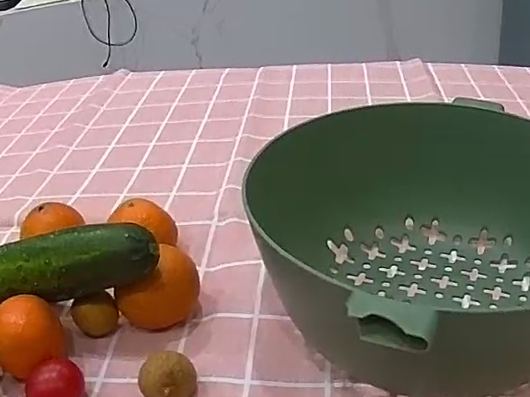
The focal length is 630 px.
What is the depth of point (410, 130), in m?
0.368
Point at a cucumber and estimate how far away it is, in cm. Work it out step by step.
Pixel: (84, 259)
Opposite edges: (47, 233), (64, 300)
Apparent size = sqrt((64 - 47)^2 + (300 - 233)^2) = 69 px
Actual size: about 3.5 cm
Distance = focal length * actual size / apparent size = 630 * 3.5 / 69 = 32.0 cm
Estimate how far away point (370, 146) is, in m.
0.370
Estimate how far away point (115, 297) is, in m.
0.322
